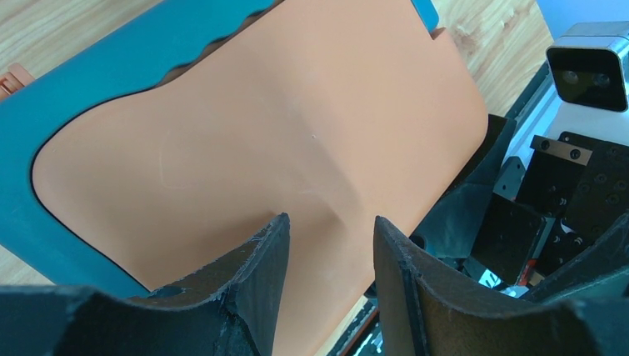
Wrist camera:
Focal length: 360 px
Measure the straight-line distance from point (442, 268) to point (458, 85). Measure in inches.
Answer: 5.4
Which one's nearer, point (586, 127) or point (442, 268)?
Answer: point (442, 268)
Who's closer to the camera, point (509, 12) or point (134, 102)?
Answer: point (134, 102)
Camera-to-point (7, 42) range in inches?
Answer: 9.1
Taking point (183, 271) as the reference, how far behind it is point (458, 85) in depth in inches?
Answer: 2.5
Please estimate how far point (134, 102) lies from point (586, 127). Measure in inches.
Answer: 9.1
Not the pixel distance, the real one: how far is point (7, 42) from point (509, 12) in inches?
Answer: 20.1
